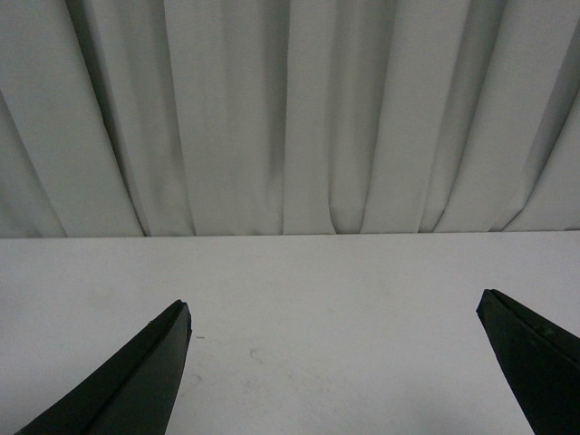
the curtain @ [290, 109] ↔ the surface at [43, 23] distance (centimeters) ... 30
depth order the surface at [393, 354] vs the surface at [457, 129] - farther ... surface at [457, 129]
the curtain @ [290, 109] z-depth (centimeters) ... 45
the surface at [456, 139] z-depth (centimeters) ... 50
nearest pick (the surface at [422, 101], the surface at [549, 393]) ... surface at [549, 393]
